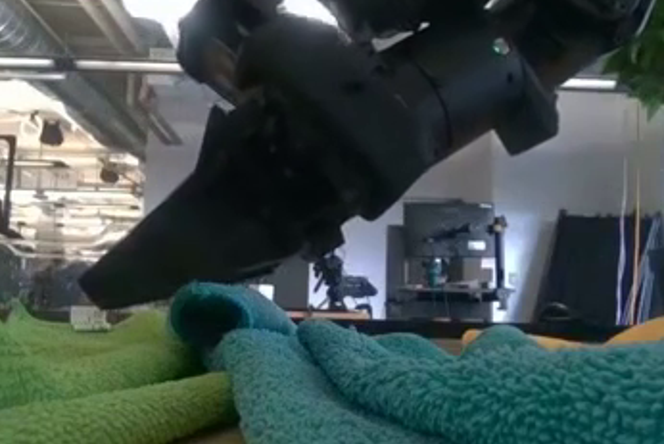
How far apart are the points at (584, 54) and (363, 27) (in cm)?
10.3
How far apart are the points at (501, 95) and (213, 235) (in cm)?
14.3
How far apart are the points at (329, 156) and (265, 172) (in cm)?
4.6
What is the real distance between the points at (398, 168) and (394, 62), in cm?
10.2
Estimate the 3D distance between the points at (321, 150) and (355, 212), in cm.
2.0
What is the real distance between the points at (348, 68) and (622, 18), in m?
0.163
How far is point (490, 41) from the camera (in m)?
0.273
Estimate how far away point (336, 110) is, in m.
0.176
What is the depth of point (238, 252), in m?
0.222
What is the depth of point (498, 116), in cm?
28.3
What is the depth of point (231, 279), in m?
0.273
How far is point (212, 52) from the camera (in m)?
0.260
